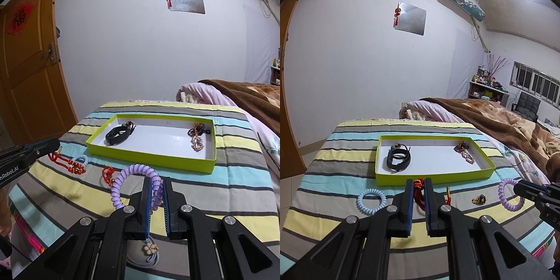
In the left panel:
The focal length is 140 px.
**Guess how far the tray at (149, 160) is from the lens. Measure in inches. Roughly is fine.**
About 10 in from the camera.

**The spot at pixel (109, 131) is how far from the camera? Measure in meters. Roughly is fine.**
0.40 m or so.

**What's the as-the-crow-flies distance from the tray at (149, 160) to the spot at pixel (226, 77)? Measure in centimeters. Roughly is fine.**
About 168 cm, straight-line.

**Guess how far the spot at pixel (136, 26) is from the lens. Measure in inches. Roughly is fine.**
About 39 in.

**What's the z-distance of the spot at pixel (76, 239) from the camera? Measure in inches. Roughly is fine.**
About 2 in.

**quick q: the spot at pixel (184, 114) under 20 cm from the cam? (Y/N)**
N

